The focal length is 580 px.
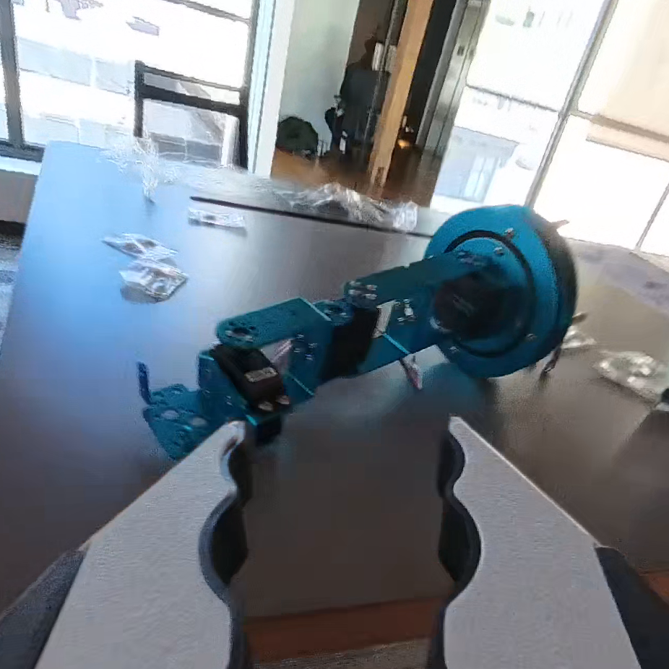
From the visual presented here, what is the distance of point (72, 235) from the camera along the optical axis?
0.531 metres

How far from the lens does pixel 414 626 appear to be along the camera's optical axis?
238 millimetres

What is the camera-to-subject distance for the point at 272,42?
3.233m

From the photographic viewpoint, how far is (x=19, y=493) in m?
0.242

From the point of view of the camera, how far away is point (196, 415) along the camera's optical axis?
0.987ft

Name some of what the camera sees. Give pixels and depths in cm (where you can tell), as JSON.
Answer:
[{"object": "dark table", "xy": [75, 383], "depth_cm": 32.8}, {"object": "blue metal robot arm assembly", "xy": [375, 331]}]

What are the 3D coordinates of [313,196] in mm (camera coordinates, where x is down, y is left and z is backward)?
(-162, 24, -830)

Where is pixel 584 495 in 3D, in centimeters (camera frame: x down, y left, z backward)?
(10.0, -15.3, -33.6)

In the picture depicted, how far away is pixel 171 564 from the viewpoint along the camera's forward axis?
8.4cm

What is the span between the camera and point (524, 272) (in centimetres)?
41.1

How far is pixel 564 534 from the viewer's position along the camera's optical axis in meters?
0.089
